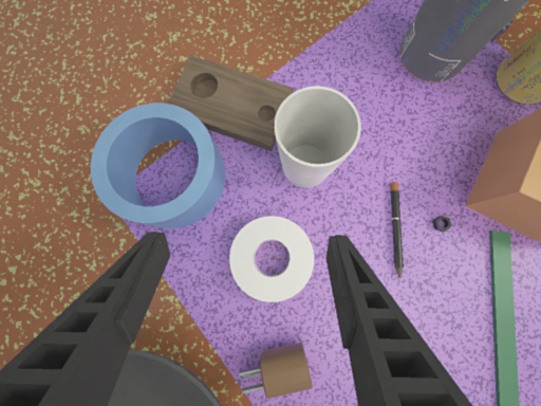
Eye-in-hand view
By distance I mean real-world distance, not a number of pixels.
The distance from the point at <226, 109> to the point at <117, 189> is 4.8 inches.
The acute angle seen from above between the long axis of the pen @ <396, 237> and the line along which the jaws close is 90°.
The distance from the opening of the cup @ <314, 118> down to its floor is 3.4 inches.
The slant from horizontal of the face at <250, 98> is 0°.
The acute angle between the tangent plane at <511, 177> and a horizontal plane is 90°.
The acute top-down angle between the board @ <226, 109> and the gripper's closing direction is 20°.
